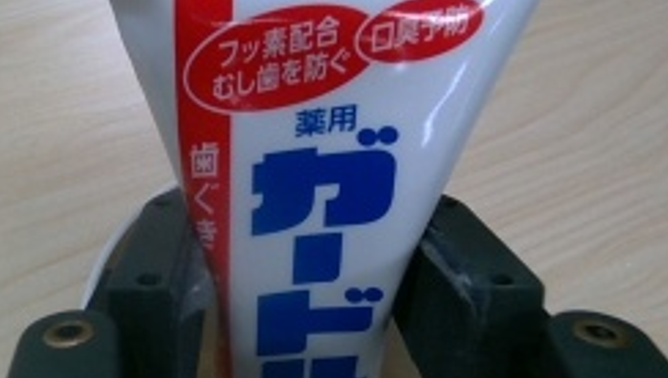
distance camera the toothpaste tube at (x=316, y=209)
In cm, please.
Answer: 8.0 cm
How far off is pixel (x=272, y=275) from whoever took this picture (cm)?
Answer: 8.3 cm
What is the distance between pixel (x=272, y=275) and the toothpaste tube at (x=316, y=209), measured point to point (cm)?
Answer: 1.2 cm
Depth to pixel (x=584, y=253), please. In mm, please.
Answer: 250 mm
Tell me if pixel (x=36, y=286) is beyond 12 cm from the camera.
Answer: yes
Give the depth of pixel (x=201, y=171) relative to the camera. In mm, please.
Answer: 76 mm
